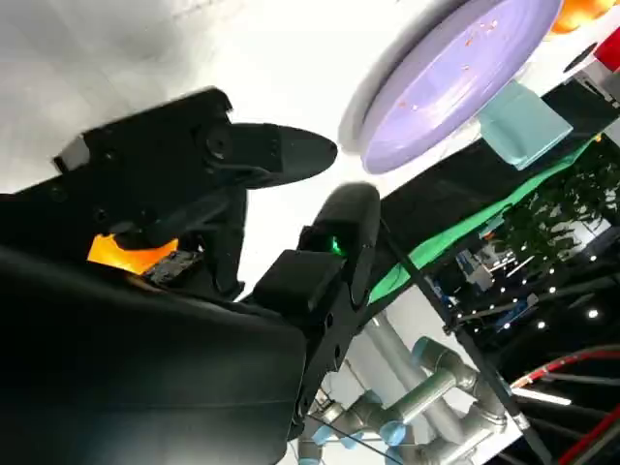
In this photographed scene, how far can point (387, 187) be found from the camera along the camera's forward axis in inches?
21.99

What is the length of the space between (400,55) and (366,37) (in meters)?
0.049

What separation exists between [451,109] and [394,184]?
7.30 inches

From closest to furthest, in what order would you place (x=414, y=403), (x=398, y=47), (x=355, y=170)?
(x=398, y=47)
(x=355, y=170)
(x=414, y=403)

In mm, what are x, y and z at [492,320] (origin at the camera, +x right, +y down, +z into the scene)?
(2161, 998, 4476)

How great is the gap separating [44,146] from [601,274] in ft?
15.277

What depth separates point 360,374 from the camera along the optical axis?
1.941m

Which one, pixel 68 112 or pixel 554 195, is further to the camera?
pixel 554 195

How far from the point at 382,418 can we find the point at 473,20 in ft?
3.952

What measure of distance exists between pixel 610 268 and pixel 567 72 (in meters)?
3.939

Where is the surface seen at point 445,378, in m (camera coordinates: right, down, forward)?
(0.465, 0.492, 1.304)

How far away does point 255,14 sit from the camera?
167 mm

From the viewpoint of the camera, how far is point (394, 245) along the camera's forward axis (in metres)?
0.874

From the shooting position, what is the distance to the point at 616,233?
3.546 metres

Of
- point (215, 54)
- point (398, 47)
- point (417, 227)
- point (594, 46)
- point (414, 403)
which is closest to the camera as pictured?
point (215, 54)

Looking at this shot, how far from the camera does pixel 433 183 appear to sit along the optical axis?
0.927 metres

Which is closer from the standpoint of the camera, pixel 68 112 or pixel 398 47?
pixel 68 112

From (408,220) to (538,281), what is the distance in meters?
3.884

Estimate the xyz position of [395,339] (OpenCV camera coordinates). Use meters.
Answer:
(0.383, 0.464, 1.700)

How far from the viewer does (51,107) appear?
14.8cm

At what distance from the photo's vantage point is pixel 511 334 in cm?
437.7

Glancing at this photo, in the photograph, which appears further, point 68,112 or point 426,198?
point 426,198

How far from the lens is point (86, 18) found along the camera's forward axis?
129 mm
